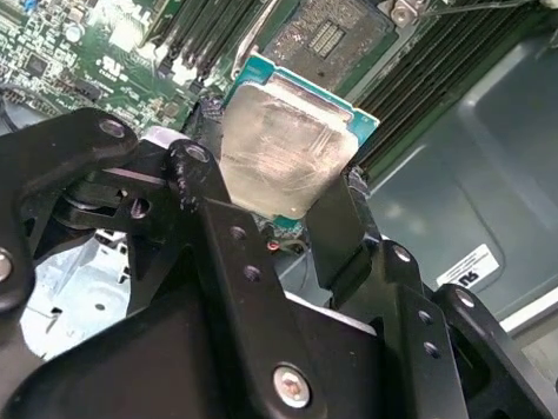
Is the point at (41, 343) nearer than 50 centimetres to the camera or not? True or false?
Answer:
true
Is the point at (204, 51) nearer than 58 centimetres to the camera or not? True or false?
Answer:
true
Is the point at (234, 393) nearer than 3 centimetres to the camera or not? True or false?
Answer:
false
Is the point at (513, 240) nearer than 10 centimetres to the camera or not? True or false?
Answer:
false
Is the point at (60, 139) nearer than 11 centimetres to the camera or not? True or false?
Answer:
true
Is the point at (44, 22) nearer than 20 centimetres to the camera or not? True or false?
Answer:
false
